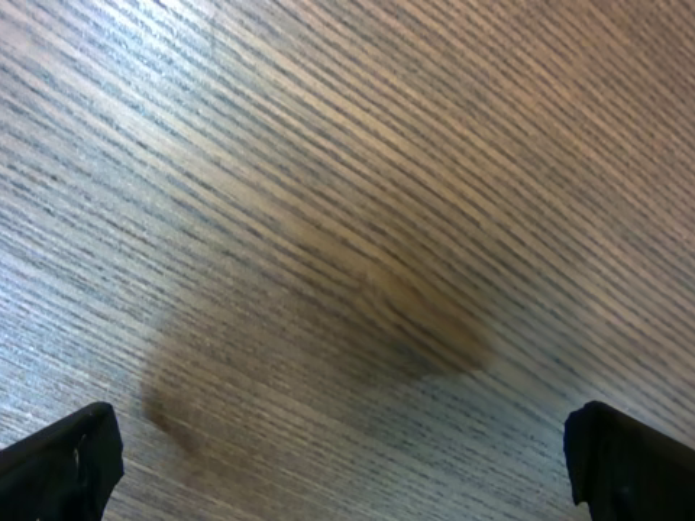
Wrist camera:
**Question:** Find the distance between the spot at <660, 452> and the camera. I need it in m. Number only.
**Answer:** 0.071

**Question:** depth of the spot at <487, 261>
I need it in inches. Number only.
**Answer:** 4.4

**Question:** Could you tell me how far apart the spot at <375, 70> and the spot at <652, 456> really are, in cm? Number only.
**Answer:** 8.9

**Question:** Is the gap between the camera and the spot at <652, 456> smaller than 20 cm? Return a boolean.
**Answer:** True

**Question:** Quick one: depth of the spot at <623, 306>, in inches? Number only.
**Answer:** 4.6

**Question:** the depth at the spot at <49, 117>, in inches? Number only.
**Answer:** 3.9

